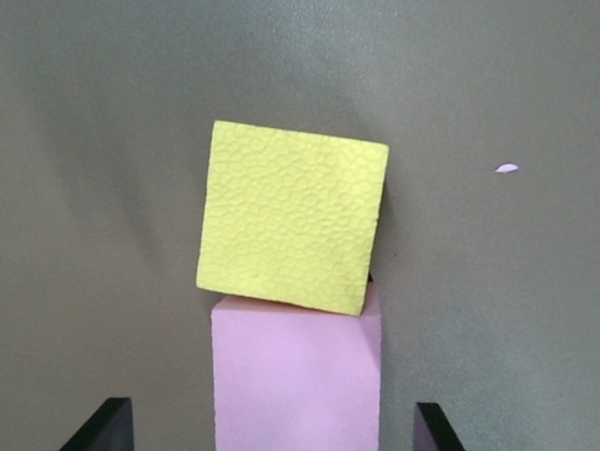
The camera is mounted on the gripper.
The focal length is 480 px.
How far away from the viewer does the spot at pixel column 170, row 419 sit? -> 24.7 cm
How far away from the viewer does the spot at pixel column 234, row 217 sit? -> 16.8 cm
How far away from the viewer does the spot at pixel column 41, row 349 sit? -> 25.1 cm
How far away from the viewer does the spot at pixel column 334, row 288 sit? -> 16.7 cm
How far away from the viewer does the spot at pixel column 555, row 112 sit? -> 21.0 cm
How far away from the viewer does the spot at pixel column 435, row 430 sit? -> 12.8 cm
